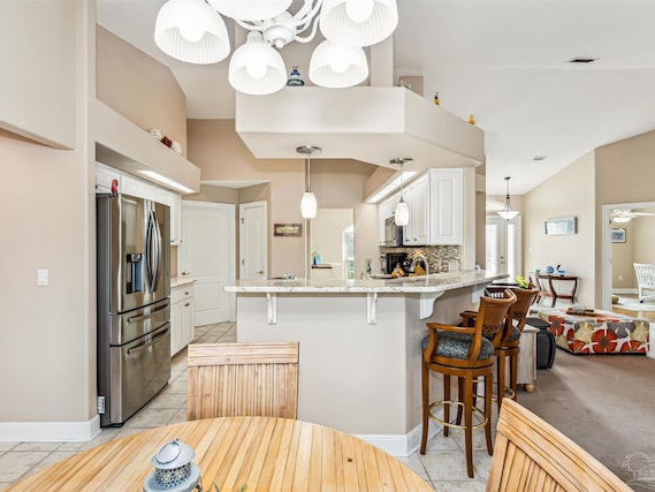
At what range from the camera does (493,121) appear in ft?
18.3

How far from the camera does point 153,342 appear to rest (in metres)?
3.14

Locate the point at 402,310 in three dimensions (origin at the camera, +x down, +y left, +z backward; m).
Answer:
(0.43, -0.50, -2.45)

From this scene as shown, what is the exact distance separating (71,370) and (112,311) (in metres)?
0.46

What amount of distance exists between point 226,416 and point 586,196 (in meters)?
8.07

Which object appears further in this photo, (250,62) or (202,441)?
(250,62)

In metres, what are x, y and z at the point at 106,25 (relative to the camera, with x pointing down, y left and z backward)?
(-1.97, 1.98, -3.23)

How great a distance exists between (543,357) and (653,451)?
1566 mm

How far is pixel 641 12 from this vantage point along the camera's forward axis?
9.38 feet

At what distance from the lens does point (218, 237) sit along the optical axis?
627 cm

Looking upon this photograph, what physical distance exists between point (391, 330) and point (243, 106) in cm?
184

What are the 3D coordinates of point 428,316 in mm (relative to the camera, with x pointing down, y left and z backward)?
(491, -706, -2570)

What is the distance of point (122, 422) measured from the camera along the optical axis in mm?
2702

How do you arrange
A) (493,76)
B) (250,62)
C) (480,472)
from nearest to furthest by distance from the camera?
(250,62) < (480,472) < (493,76)

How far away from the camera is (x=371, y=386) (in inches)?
97.7

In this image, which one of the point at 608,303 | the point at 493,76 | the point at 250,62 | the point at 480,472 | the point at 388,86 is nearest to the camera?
the point at 250,62

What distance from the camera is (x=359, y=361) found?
97.8 inches

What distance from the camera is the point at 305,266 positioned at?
5.83 metres

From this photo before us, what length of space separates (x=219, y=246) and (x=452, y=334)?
4.76 meters

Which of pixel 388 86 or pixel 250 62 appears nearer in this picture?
pixel 250 62

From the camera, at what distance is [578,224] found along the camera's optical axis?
7.50 meters

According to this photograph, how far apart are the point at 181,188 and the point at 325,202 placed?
2620 mm
